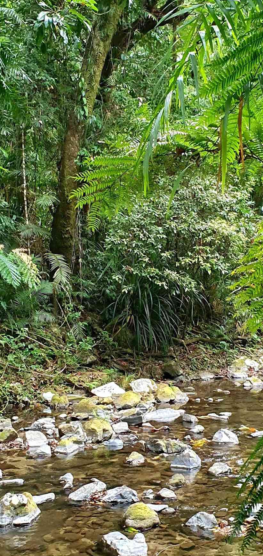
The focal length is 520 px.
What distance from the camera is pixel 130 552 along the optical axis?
2.96 m

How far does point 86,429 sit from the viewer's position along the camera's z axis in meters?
5.31

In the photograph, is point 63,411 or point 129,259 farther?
point 129,259

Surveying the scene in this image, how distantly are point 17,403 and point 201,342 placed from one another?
3514mm

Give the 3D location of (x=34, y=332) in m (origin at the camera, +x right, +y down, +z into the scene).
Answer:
(-1.33, 0.75, 7.14)

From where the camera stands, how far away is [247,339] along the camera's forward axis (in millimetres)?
8964

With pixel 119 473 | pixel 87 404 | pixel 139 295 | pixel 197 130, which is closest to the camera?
pixel 197 130

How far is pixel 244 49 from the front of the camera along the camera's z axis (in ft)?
3.03

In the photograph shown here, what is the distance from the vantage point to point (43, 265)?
25.7ft

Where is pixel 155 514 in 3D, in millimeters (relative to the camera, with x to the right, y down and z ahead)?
(159, 1591, 3355)

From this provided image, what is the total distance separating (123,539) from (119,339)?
478 centimetres

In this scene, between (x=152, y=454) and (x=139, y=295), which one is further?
(x=139, y=295)

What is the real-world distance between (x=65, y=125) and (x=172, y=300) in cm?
307

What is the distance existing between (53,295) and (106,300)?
0.90m

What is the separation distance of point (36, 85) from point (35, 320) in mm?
3174

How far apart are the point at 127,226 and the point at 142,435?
10.9ft

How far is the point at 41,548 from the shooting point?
3.07 m

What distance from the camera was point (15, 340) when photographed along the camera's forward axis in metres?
6.85

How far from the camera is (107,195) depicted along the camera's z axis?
138cm

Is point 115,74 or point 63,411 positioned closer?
point 63,411

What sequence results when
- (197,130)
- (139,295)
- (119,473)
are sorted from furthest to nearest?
(139,295) → (119,473) → (197,130)

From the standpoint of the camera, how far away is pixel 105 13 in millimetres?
7497

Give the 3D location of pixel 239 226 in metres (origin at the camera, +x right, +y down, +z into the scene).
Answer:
(1.70, -0.80, 8.12)
